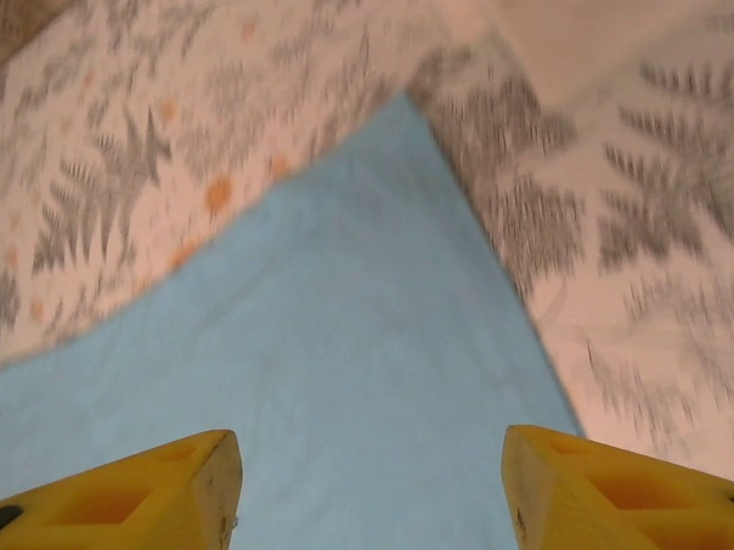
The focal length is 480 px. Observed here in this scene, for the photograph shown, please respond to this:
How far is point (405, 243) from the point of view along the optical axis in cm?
23.9

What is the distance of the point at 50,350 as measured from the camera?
1.112 feet

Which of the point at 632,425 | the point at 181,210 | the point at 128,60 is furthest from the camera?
the point at 128,60

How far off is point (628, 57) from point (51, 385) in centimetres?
40.0

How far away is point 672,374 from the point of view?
18.6 centimetres

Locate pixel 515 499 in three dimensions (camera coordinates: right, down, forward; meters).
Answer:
(0.028, 0.042, 0.088)

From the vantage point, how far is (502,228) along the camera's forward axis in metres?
0.220

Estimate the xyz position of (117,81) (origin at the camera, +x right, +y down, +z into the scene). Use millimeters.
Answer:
(-185, -143, 346)

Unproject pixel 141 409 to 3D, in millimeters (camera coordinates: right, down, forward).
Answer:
(-141, 85, 296)

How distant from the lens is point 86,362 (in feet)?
1.056

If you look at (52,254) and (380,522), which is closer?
(380,522)

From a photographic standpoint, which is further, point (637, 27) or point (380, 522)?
point (380, 522)

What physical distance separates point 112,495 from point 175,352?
234 millimetres

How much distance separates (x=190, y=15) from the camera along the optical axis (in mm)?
323

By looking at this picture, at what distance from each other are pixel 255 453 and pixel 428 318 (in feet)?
0.399

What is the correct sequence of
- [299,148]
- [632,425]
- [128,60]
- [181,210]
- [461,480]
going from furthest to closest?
1. [128,60]
2. [181,210]
3. [299,148]
4. [461,480]
5. [632,425]

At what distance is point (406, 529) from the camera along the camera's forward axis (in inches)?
8.71

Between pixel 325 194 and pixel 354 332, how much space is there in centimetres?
7.7

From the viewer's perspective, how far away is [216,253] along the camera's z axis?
286mm

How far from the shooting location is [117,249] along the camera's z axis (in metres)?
0.324

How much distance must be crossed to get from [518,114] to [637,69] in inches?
2.05

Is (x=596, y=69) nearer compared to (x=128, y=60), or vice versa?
(x=596, y=69)

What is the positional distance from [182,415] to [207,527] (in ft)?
0.743
